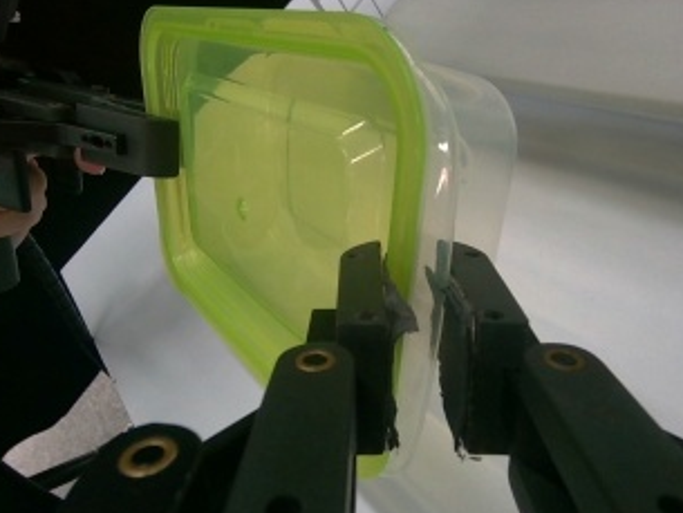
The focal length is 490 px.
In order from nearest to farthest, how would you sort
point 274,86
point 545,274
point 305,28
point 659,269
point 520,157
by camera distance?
point 305,28 < point 274,86 < point 659,269 < point 545,274 < point 520,157

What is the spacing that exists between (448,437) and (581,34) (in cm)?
21.7

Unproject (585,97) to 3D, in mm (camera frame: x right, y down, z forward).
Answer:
(123, -80, 238)

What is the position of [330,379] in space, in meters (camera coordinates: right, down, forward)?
(-0.001, 0.016, 0.064)

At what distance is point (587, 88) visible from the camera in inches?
9.17

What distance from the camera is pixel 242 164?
0.604 ft

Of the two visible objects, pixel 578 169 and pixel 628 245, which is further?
pixel 578 169

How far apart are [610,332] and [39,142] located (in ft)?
0.771

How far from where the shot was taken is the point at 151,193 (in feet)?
1.564

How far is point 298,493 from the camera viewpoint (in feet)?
0.152

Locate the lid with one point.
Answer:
[276, 200]

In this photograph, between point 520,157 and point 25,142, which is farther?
point 520,157

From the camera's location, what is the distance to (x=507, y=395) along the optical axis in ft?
0.236

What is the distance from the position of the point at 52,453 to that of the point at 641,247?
1629 mm

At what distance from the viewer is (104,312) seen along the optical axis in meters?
0.416

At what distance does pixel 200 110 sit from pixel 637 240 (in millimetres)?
184

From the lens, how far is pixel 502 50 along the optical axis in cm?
28.1

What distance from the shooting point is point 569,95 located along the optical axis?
24.3 centimetres
